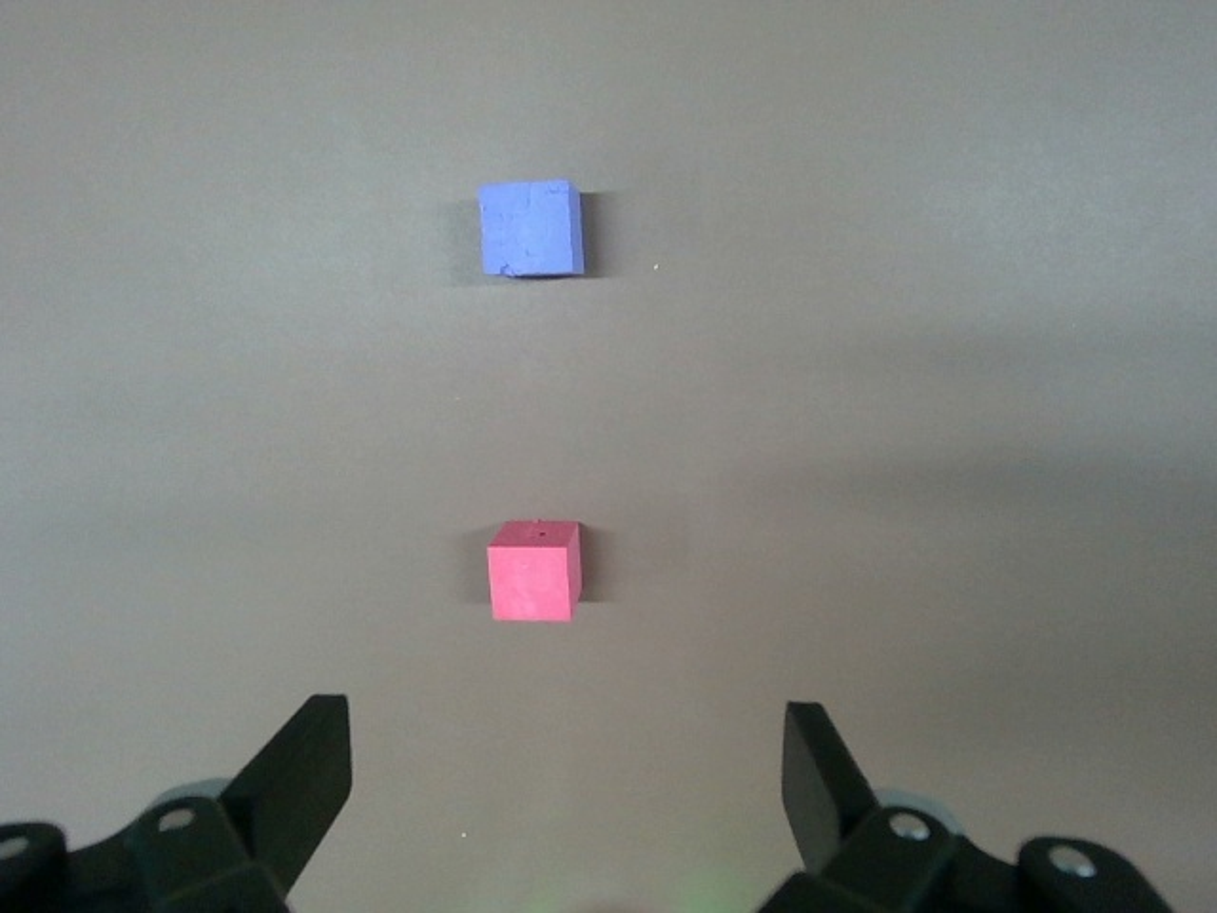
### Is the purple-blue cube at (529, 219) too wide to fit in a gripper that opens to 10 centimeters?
No

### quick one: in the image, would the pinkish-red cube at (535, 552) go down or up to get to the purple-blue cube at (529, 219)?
Up

